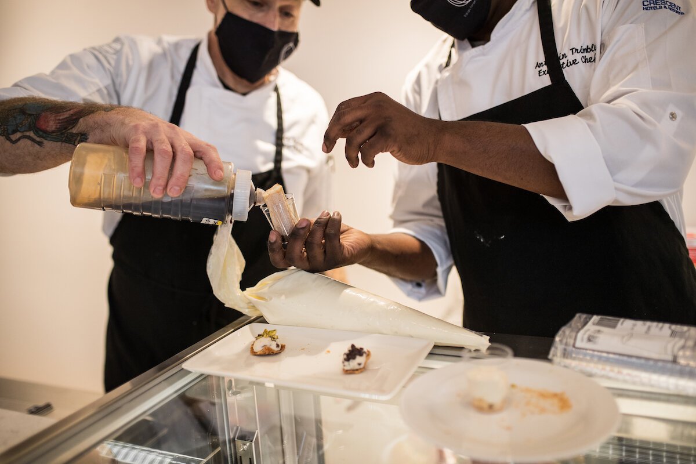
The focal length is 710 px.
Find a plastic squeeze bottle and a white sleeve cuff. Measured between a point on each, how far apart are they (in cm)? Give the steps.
Plastic squeeze bottle: pixel (126, 198), depth ≈ 93.7 cm
White sleeve cuff: pixel (574, 165), depth ≈ 89.3 cm
Gap in the image plane ≈ 57.5 cm
Depth gap = 93.7 - 89.3 = 4.4 cm
Total distance = √(gap in the image plane² + depth gap²) = √(57.5² + 4.4²) = 57.7 cm
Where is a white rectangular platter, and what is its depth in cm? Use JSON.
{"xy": [315, 361], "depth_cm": 84.3}
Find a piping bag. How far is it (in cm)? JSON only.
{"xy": [323, 301], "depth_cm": 96.3}
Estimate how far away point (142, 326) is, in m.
1.42
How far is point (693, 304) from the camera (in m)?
1.08
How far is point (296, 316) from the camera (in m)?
0.96
